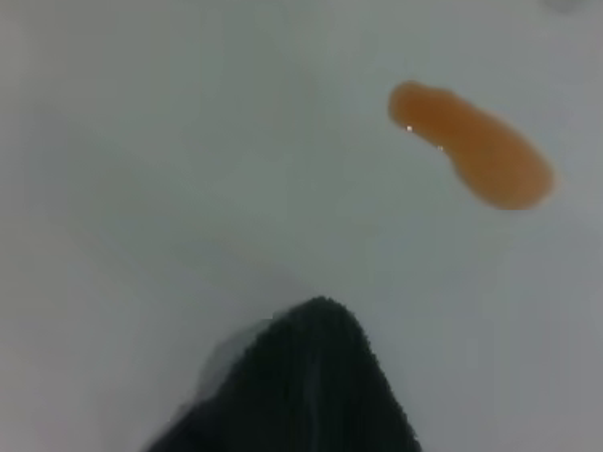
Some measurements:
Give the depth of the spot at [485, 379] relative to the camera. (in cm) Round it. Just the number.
28
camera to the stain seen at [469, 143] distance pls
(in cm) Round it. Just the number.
32
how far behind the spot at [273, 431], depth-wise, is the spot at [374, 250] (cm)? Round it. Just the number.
6
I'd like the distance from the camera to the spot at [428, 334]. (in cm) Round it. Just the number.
28
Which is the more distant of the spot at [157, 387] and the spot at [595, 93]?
spot at [595, 93]
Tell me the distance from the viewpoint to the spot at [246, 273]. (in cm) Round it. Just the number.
27
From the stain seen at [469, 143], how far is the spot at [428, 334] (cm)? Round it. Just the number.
7
